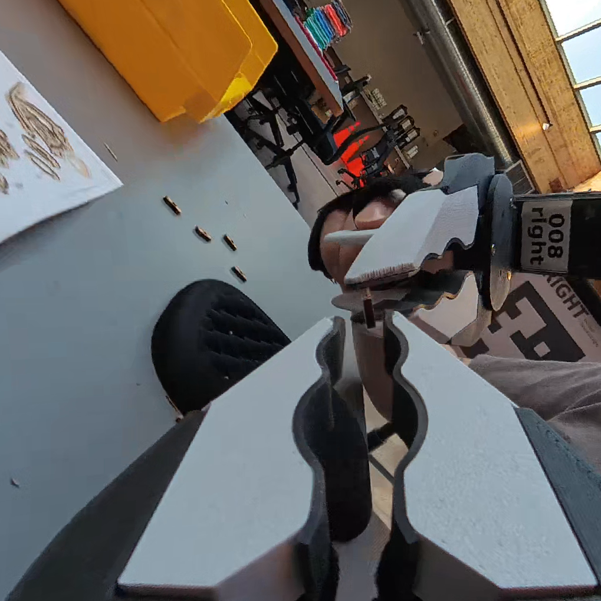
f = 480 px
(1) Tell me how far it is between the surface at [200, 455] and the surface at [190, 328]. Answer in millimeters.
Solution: 178 millimeters
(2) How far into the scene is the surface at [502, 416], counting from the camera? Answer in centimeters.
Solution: 8.6 centimeters
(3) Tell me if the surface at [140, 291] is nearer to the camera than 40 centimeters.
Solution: yes
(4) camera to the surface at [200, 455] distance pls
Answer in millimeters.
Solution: 85 millimeters
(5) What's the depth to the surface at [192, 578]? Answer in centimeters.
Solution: 6.3 centimeters
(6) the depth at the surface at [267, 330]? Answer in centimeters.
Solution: 32.8 centimeters
